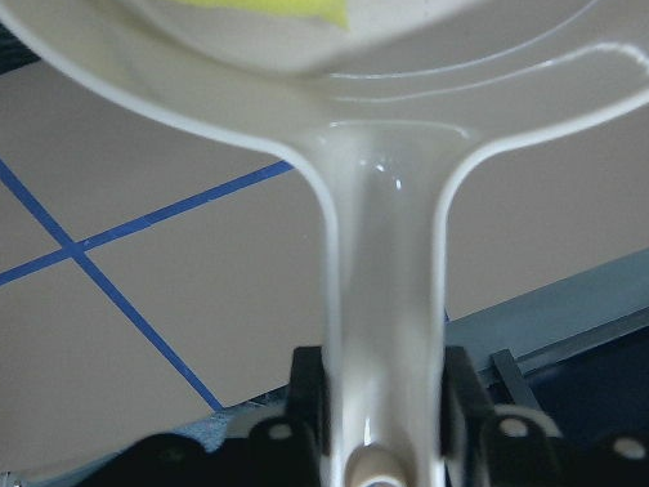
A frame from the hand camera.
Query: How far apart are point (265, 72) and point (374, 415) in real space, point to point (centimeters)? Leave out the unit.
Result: 10.7
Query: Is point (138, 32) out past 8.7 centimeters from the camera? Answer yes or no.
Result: yes
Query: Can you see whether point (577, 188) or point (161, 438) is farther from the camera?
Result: point (577, 188)
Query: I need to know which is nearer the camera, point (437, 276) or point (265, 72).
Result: point (437, 276)
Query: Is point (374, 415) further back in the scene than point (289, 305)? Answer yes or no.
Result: no
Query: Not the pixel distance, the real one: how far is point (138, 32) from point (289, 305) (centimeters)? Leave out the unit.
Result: 36.6
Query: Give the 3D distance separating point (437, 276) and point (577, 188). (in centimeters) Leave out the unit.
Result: 40.5
